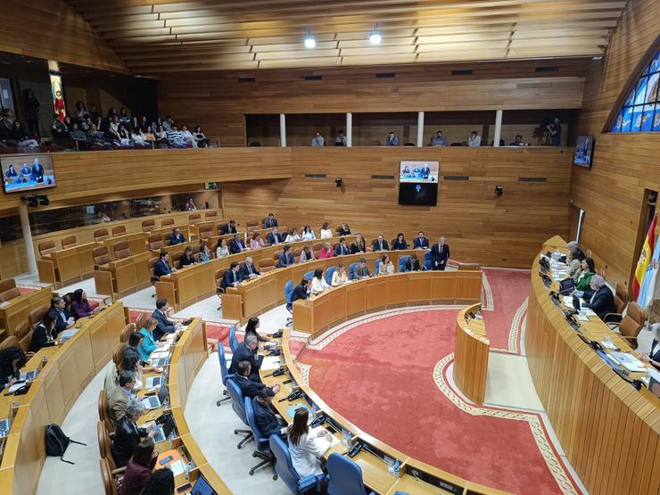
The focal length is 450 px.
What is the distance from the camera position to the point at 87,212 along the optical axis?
1352cm

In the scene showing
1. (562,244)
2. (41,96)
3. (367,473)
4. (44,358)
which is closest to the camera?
(367,473)

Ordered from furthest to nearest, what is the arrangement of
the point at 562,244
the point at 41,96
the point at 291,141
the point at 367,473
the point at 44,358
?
the point at 291,141, the point at 41,96, the point at 562,244, the point at 44,358, the point at 367,473

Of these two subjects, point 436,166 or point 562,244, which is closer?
point 562,244

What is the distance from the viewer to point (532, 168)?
14.2 metres

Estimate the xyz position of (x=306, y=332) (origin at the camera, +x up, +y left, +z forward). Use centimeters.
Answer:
(-165, 46, 873)

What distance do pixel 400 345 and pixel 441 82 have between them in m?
9.86

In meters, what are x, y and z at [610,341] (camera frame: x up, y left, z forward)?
(-1.18, -3.54, 5.65)

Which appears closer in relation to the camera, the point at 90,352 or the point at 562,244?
the point at 90,352

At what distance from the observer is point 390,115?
1672cm

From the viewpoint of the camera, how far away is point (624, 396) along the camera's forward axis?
4301 millimetres

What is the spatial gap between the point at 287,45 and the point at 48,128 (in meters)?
8.21

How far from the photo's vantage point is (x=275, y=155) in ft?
52.5

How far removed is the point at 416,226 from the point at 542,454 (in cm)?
1037

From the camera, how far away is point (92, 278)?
1139 centimetres

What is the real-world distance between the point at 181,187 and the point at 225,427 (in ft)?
38.8

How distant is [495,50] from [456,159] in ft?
11.0

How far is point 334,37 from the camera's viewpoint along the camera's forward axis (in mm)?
13109

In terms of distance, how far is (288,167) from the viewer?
53.5 feet

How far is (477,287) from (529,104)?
702 cm

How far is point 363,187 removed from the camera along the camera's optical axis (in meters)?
15.7

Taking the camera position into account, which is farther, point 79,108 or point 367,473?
point 79,108

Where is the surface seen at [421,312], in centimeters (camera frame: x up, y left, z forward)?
(-152, -214, 1048)
